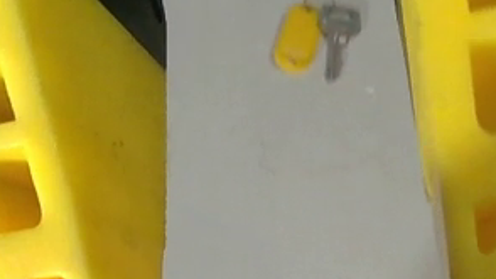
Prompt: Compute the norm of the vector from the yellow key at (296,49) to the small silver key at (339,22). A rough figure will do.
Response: Around 0.03 meters.

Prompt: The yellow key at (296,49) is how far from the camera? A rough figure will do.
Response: Close to 0.37 meters.

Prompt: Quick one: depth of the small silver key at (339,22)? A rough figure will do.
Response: The camera is 0.38 meters from the small silver key at (339,22).

